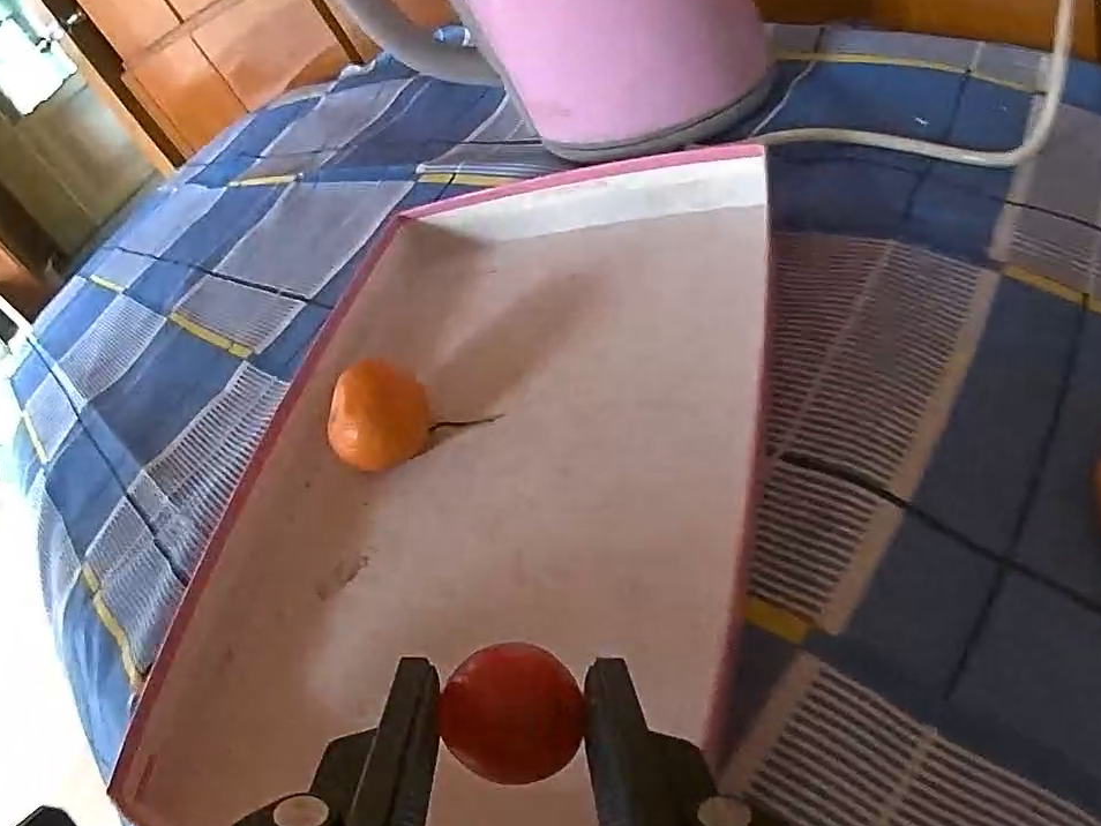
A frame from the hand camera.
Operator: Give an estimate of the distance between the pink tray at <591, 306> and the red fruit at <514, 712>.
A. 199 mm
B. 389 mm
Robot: A
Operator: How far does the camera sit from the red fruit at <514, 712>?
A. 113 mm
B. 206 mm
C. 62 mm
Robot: A
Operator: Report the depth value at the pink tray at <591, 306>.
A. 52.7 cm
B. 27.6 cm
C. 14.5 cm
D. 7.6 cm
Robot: B
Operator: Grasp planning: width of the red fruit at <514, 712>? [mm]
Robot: 25 mm.
